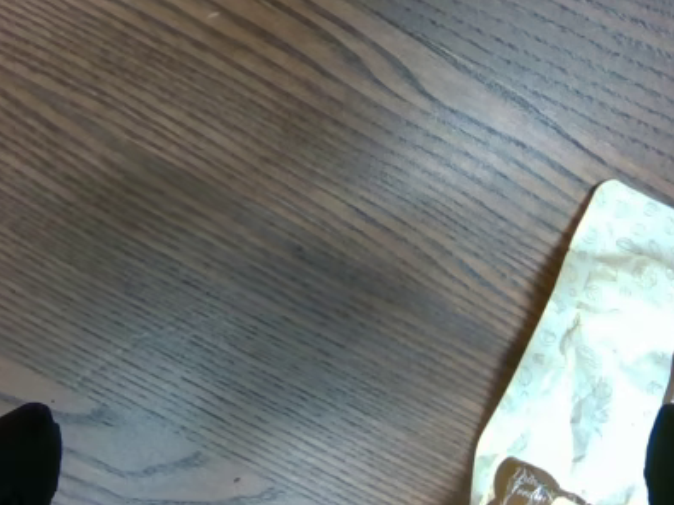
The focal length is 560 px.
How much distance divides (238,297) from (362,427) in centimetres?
6.6

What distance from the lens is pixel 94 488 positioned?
21.0cm

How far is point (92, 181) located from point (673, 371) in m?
0.20

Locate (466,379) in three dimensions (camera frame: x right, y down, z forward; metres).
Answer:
(0.047, 0.045, 0.199)

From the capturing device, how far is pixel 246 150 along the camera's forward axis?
18.1cm

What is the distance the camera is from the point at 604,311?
0.18 metres

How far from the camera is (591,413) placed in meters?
0.19

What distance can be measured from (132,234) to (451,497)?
0.15 metres

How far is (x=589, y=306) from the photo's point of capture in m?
0.18

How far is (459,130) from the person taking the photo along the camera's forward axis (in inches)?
7.06

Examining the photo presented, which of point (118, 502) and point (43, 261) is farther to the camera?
point (118, 502)

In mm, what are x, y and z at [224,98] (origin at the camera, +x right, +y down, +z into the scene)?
(-36, -50, 178)

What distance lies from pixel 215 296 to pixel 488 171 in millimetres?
102

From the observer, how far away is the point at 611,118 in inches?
7.01

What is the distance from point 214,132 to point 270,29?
0.04m

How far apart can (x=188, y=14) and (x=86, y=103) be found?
0.04 metres

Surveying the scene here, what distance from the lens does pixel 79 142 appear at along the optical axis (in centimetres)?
18.1

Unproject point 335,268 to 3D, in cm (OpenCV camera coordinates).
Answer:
(-0.1, 0.5, 19.0)

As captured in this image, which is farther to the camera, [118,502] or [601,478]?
[118,502]

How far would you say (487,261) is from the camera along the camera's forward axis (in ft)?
0.62
